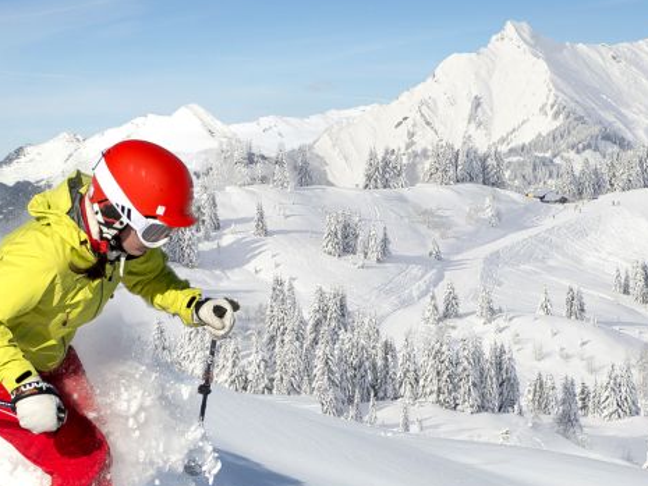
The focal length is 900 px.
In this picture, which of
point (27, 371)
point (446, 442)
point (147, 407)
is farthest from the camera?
point (446, 442)

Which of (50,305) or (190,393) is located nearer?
(50,305)

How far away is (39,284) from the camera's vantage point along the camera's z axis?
15.0 feet

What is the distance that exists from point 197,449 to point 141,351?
1053 millimetres

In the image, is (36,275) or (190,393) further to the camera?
(190,393)

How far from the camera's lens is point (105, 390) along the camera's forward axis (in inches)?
227

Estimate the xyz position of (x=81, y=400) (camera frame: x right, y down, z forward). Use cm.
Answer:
(-152, 99, 547)

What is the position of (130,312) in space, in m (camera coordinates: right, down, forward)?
(-1.58, 0.57, 7.15)

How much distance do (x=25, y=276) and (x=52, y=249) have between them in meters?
0.20

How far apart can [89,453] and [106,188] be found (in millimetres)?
1485

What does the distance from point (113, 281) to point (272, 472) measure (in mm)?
3303

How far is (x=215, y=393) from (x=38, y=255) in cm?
730

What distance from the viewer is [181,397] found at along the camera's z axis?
600 cm

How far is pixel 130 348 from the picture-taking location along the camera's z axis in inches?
253

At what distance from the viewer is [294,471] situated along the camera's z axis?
327 inches

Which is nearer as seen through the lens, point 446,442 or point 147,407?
point 147,407

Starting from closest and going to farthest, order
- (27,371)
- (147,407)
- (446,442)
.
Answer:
1. (27,371)
2. (147,407)
3. (446,442)

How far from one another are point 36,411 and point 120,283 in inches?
64.3

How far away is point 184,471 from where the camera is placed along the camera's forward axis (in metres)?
5.94

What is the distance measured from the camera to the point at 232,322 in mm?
5777

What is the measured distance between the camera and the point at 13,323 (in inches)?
186

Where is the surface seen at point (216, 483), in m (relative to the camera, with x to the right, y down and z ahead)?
(-0.80, 1.76, 6.54)

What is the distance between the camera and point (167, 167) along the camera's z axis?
477 cm
